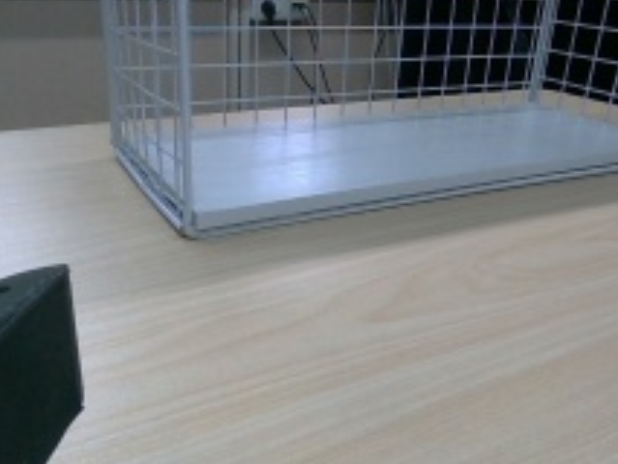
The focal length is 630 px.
(1) What's the as-the-crow-flies distance from point (471, 401) to point (520, 97) (millimeters)? Tell me briefly.
Solution: The distance separating point (471, 401) and point (520, 97) is roughly 586 millimeters.
(2) Can you tell how much farther the camera is from point (442, 120) than from point (590, 450) (millimeters)? Tell me briefly.
Solution: Relative to point (590, 450), point (442, 120) is further back by 380 millimeters.
(3) I need to know which of point (239, 392) and point (253, 332) is farther from the camera. Use a full sentence.
Solution: In terms of distance to the camera, between point (239, 392) and point (253, 332) the larger belongs to point (253, 332).
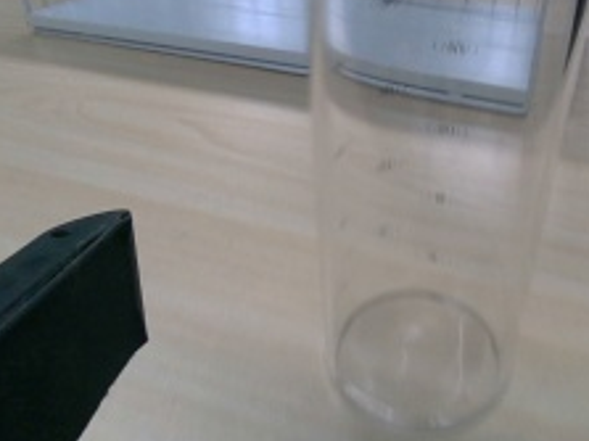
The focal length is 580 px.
(4) What's the as-the-crow-flies distance from the bottle near (437, 165) to point (521, 35) (millimeters)? Use a full sentence.
Solution: The distance separating the bottle near (437, 165) and point (521, 35) is roughly 30 millimeters.
(5) Can you tell how much farther the camera is from point (120, 19) than from point (143, 188) (millimeters)? Tell me briefly.
Solution: Relative to point (143, 188), point (120, 19) is further back by 181 millimeters.
(6) I need to know which of the bottle near (437, 165) and point (566, 223) is farther from the camera. Use a full sentence.
Solution: In terms of distance to the camera, between the bottle near (437, 165) and point (566, 223) the larger belongs to point (566, 223).
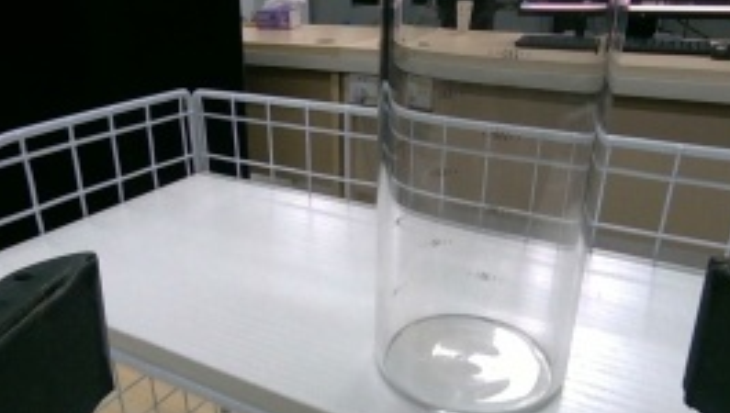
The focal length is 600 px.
(7) What's the as-the-crow-flies distance from point (122, 20) to point (723, 199) (millimeters)? Tell me briefly.
Solution: The distance separating point (122, 20) and point (723, 199) is roughly 1372 millimeters.
(8) Can you tell how much farther the camera is from point (723, 199) than from point (227, 318) (millimeters)? Tell me briefly.
Solution: Relative to point (227, 318), point (723, 199) is further back by 1155 millimeters.
(9) I need to know which of point (522, 367) and point (224, 61) is farther from the camera. Use a full sentence.
Solution: In terms of distance to the camera, between point (522, 367) and point (224, 61) the larger belongs to point (224, 61).
